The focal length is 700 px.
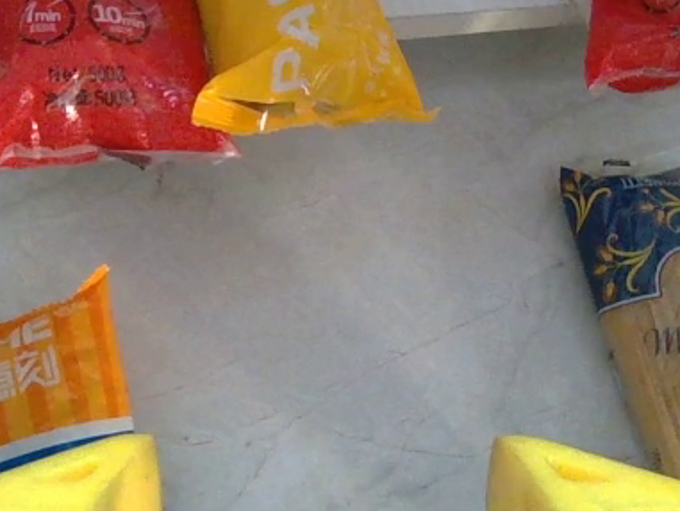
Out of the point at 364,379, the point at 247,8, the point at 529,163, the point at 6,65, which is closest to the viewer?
the point at 6,65

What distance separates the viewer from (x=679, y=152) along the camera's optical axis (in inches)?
15.27

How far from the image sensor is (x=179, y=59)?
0.234m

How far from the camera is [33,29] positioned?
0.704 ft

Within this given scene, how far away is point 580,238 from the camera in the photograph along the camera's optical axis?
337 mm

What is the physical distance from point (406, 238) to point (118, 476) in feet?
0.863

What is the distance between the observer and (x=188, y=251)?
0.306 meters

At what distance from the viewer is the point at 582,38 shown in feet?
1.338

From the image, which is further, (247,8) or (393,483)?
(393,483)

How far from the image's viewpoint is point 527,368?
322mm

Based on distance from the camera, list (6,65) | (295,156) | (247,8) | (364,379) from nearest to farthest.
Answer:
(6,65)
(247,8)
(364,379)
(295,156)

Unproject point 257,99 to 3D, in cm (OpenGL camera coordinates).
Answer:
(-2.7, 5.2, -22.9)

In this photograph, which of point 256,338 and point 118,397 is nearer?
point 118,397

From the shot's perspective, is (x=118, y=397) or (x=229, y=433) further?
(x=229, y=433)

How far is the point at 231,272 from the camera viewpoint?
1.008 feet

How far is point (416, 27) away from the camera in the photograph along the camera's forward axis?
30.5cm

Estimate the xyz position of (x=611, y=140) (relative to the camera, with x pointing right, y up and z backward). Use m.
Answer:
(0.148, 0.063, -0.383)

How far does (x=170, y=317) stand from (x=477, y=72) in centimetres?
21.1

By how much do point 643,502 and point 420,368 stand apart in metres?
0.238

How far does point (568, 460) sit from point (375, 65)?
7.16 inches

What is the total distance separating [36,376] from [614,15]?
0.867ft

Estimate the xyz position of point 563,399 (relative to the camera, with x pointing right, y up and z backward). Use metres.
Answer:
(0.099, -0.064, -0.320)

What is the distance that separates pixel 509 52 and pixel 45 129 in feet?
0.873
